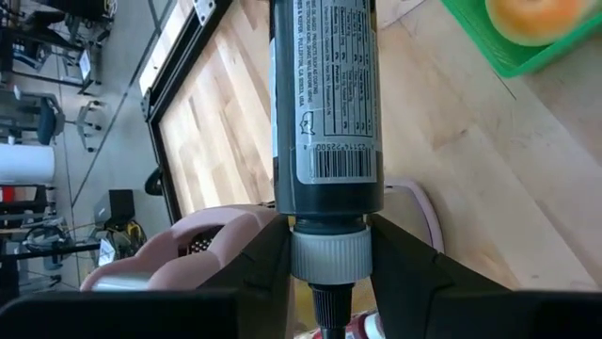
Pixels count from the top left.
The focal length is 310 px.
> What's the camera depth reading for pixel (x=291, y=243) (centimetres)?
Roughly 9 cm.
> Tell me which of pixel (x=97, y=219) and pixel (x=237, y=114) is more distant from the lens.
Pixel (x=97, y=219).
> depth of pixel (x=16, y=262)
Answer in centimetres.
Roughly 274 cm.
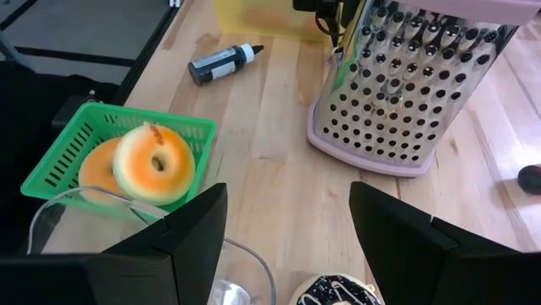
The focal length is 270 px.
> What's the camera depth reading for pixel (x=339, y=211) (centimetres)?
Roughly 30 cm.
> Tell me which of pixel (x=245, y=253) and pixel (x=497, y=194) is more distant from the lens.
Pixel (x=497, y=194).
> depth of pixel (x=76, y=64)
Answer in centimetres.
Roughly 160 cm.
